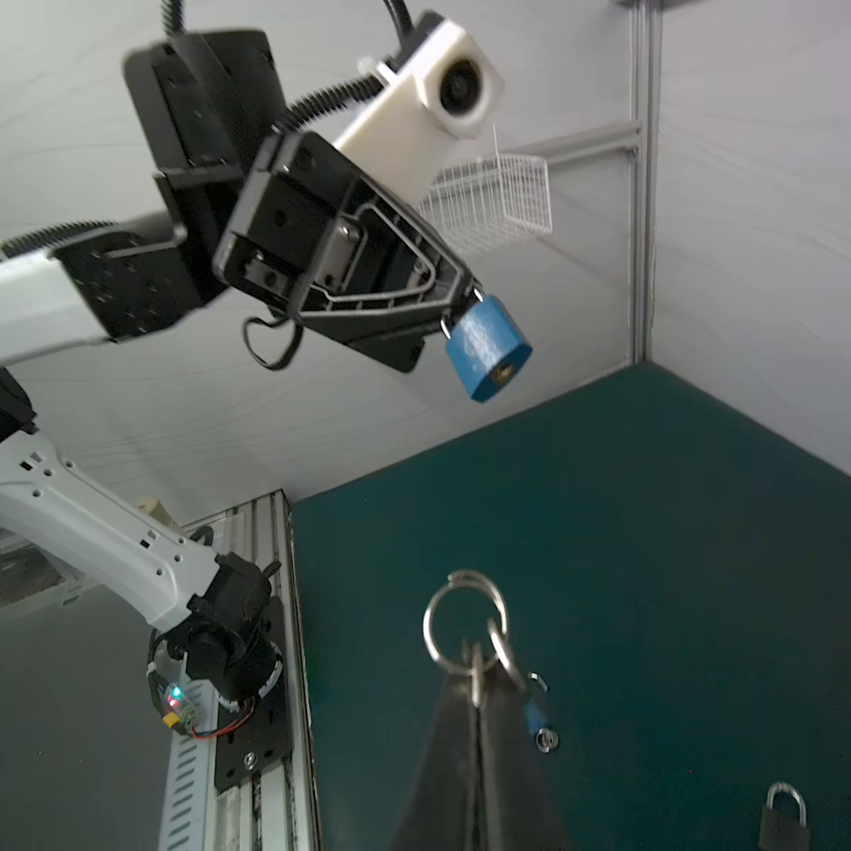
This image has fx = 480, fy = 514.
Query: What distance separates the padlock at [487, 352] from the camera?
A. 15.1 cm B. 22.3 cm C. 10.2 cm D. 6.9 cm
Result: A.
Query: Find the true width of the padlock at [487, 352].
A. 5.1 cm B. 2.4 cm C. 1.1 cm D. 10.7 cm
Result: B.
